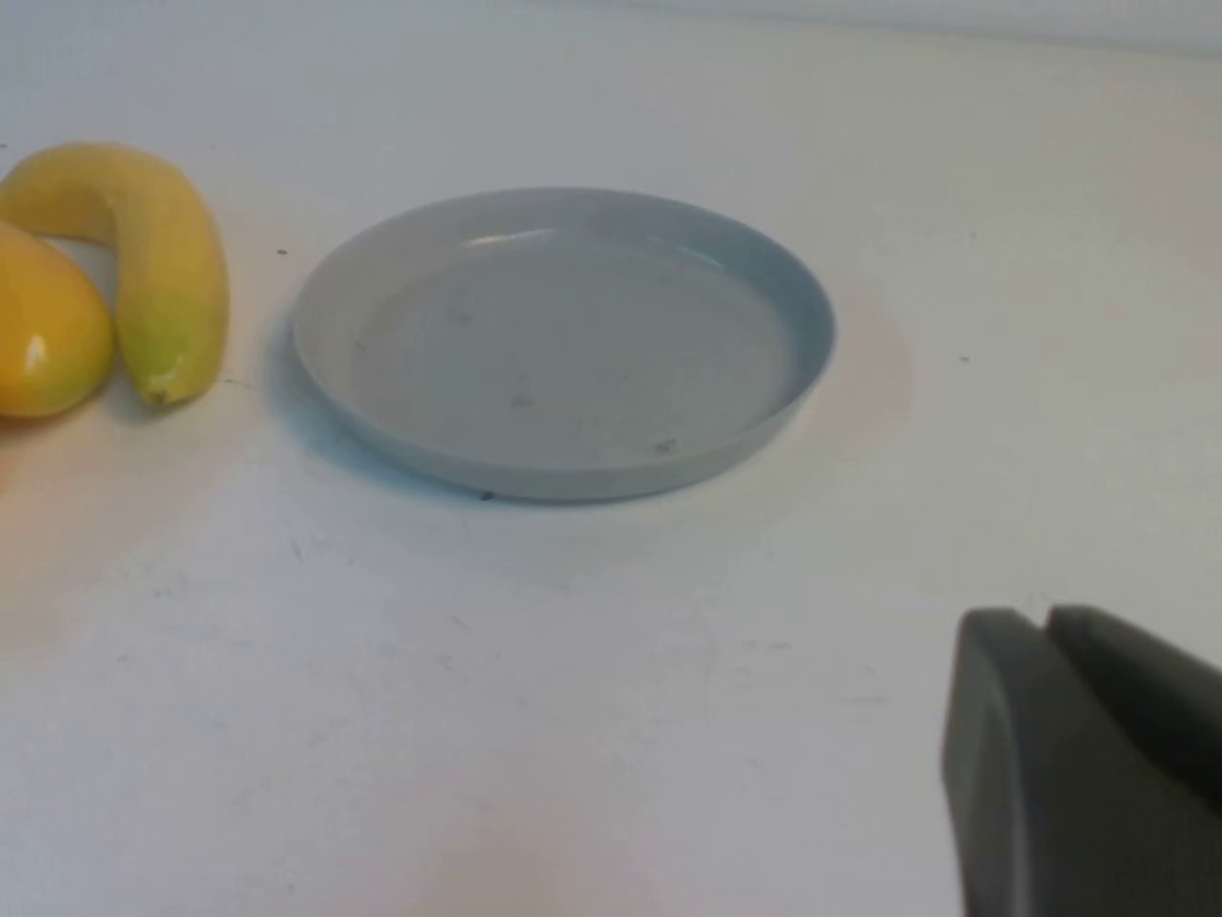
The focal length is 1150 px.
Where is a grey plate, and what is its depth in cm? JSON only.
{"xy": [566, 342], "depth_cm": 42.9}
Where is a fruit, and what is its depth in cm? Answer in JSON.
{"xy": [58, 339], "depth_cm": 36.4}
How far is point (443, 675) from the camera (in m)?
0.307
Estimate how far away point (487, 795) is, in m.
0.278
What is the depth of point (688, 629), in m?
0.323
